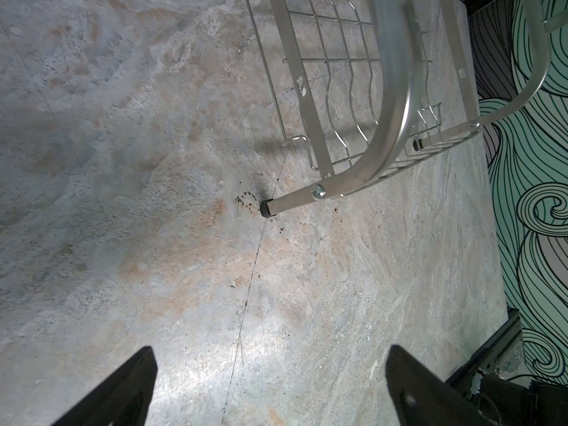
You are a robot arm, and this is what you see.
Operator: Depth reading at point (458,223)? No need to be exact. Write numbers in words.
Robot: forty-seven centimetres
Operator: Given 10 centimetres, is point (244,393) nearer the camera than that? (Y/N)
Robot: N
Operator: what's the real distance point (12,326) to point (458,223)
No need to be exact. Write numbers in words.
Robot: sixty centimetres
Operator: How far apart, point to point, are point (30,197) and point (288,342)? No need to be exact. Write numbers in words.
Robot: twenty-two centimetres
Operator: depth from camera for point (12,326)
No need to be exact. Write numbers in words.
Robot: twelve centimetres
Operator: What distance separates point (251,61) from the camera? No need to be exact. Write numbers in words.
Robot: twenty-four centimetres
